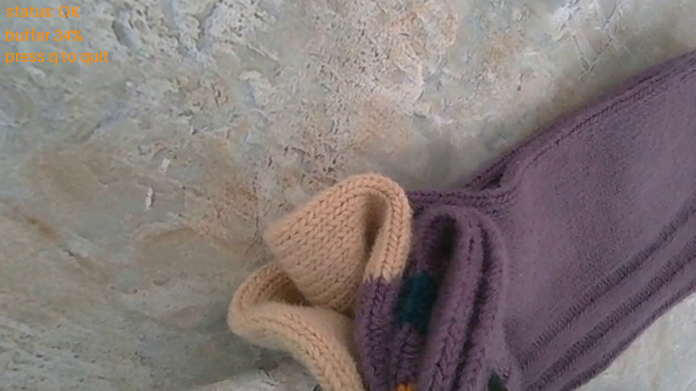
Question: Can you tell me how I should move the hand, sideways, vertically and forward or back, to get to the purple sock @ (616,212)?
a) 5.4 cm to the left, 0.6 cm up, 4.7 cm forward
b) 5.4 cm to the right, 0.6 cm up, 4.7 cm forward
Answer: b

